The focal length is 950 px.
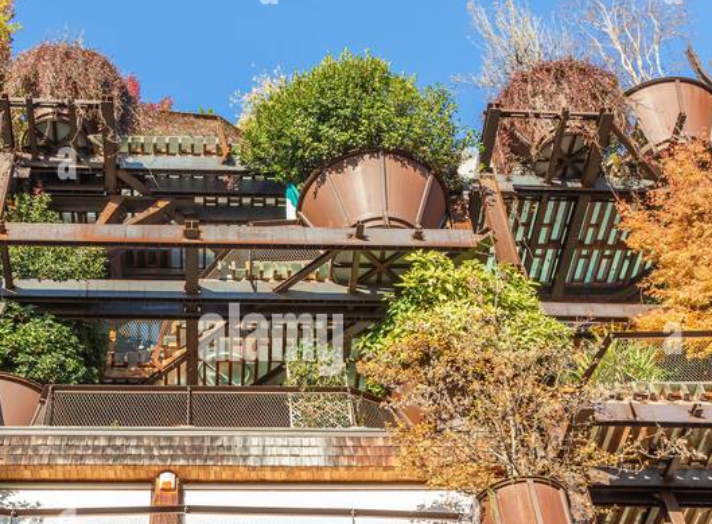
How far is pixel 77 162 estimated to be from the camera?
57.1 feet

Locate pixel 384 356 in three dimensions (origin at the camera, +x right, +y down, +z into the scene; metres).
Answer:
(0.35, 1.21, 12.07)

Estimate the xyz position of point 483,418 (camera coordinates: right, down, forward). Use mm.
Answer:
(1373, 1700, 10293)

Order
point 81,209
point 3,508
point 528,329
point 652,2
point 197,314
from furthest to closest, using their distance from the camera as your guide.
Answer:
point 652,2 → point 81,209 → point 197,314 → point 528,329 → point 3,508

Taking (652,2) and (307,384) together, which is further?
(652,2)

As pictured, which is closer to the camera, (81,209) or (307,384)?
(307,384)

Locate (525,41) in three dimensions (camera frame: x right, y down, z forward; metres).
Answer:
(4.50, -5.84, 27.43)

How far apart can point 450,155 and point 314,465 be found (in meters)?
8.17

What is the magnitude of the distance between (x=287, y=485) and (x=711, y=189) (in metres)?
9.58

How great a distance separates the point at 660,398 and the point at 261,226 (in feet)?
20.6

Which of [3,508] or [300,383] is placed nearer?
[3,508]

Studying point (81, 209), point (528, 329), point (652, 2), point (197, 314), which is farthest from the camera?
point (652, 2)

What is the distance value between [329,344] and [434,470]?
508 centimetres

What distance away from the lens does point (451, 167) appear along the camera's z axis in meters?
18.0

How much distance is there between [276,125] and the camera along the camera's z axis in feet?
60.3

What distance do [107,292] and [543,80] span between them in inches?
382

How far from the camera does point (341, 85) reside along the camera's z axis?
1825cm

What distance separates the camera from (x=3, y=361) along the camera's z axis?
43.8 feet

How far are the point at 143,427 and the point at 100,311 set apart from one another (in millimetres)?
3305

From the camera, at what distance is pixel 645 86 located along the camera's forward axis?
19.2 metres

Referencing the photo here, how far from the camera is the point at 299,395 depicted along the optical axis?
41.7 ft

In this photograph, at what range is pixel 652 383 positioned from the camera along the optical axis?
11.7 meters

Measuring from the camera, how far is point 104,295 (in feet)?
47.8
